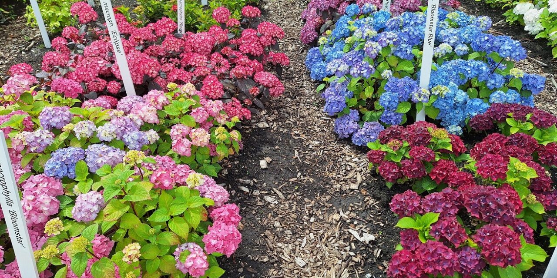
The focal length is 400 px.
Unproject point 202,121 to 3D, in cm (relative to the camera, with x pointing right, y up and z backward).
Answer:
(-59, 13, -306)

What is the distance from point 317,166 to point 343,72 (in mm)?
877

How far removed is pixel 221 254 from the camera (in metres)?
2.40

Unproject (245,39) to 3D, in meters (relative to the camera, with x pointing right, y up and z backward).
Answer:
(-0.34, 1.04, -4.16)

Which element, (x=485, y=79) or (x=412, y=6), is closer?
(x=485, y=79)

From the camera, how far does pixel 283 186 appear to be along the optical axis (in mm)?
3287

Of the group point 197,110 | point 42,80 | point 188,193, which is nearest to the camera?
point 188,193

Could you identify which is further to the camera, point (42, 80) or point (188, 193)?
point (42, 80)

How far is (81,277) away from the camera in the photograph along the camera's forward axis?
83.9 inches

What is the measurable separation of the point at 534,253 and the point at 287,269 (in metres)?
1.48

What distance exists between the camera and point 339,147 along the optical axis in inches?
143

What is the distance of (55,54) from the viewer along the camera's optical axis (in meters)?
3.73

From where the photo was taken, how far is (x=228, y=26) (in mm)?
4387

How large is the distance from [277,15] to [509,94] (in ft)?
11.3

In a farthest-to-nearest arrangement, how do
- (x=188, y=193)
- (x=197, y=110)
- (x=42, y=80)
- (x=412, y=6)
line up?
(x=412, y=6)
(x=42, y=80)
(x=197, y=110)
(x=188, y=193)

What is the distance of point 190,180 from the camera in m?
2.33

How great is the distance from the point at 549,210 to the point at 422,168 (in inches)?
32.2

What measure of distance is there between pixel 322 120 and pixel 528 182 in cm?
187

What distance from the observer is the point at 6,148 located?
1688mm

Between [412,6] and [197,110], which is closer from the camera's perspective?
[197,110]

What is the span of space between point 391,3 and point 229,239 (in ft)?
11.6

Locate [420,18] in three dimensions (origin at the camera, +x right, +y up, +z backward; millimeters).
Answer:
(1333, 1137, -3740)

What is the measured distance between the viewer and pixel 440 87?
127 inches
